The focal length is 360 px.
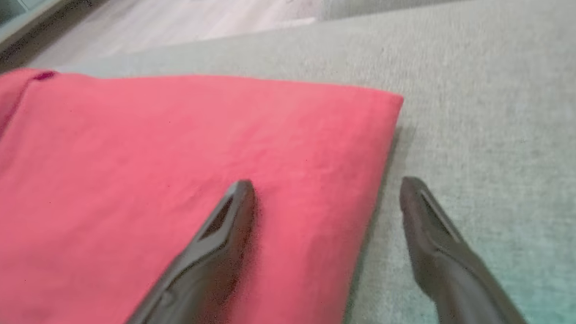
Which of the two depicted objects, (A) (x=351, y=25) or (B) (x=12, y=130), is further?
(A) (x=351, y=25)

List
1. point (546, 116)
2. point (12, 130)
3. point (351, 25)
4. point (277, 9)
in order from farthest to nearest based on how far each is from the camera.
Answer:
point (277, 9) → point (351, 25) → point (12, 130) → point (546, 116)

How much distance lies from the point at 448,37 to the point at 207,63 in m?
0.175

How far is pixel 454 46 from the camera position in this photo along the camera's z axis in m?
0.183

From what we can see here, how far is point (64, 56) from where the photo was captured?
1697 mm

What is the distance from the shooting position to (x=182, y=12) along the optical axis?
5.185 ft

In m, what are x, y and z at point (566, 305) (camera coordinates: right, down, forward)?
(0.071, 0.037, 0.085)

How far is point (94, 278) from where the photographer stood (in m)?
0.106

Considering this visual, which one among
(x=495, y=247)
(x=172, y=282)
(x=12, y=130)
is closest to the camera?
(x=172, y=282)

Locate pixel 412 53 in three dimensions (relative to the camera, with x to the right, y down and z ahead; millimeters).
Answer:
(68, -59, 192)

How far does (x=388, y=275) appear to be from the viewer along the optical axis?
0.352 feet

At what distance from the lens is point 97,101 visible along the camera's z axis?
0.159 metres

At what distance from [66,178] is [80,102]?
0.139 feet

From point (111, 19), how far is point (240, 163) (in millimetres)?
2071

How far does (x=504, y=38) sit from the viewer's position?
0.571ft

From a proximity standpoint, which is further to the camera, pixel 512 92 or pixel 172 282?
pixel 512 92

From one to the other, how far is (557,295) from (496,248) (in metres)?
0.019

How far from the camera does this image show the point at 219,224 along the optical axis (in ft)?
0.310

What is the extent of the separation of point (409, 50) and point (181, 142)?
13.5cm

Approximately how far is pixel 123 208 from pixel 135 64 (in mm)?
253

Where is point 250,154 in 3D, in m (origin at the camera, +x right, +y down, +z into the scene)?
(-0.012, -0.002, 0.117)

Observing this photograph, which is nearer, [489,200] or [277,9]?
[489,200]

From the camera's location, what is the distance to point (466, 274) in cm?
7.0
